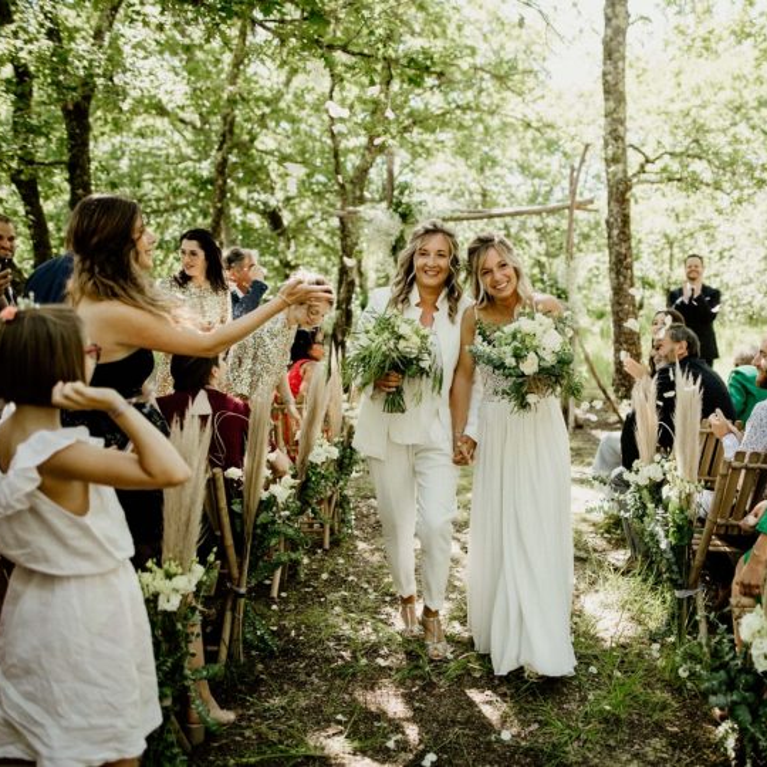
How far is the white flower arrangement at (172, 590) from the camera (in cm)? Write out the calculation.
Edge pixels: (138, 573), (204, 573)
Physical size: about 27.7 cm
Size in the image = 204 - 138 = 66 px
Focal length: about 700 px
Distance = focal length * physical size / size in the image = 700 * 27.7 / 66 = 293.8 cm
